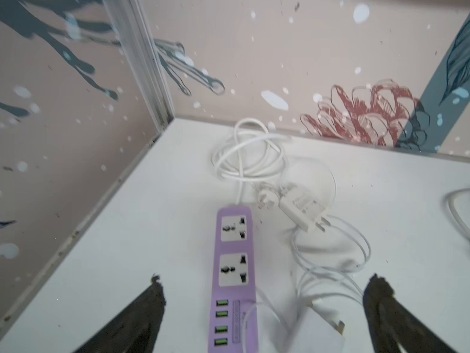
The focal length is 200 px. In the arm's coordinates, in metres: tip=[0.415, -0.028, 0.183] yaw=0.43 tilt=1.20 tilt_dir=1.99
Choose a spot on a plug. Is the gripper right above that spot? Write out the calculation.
Plug: pixel (300, 205)
Where the gripper would land: (255, 334)
Gap right in the picture ≈ 0.064 m
Gap up in the picture ≈ 0.144 m
Picture right, in the arm's axes = (cos(yaw), sin(yaw)) = (cos(0.43), sin(0.43)) = (0.909, 0.417)
Picture up, in the arm's axes = (-sin(yaw), cos(yaw)) = (-0.417, 0.909)
Move = gap right × picture right + gap up × picture up = 0.064 × (0.909, 0.417) + 0.144 × (-0.417, 0.909) = (-0.002, 0.158) m
Goal = tip + move = (0.415, -0.028) + (-0.002, 0.158) = (0.413, 0.130) m
Length of the move = √((-0.002)² + 0.158²) = 0.158 m
Lined up (within 0.02 m)? 0.158 ≥ 0.02, so no
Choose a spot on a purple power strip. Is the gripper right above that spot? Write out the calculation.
Purple power strip: pixel (234, 268)
Where the gripper would land: (255, 334)
Gap right in the picture ≈ -0.026 m
Gap up in the picture ≈ 0.059 m
Picture right, in the arm's axes = (cos(yaw), sin(yaw)) = (cos(0.43), sin(0.43)) = (0.909, 0.417)
Picture up, in the arm's axes = (-sin(yaw), cos(yaw)) = (-0.417, 0.909)
Move = gap right × picture right + gap up × picture up = -0.026 × (0.909, 0.417) + 0.059 × (-0.417, 0.909) = (-0.048, 0.043) m
Goal = tip + move = (0.415, -0.028) + (-0.048, 0.043) = (0.367, 0.015) m
Length of the move = √((-0.048)² + 0.043²) = 0.064 m
Lined up (within 0.02 m)? 0.064 ≥ 0.02, so no
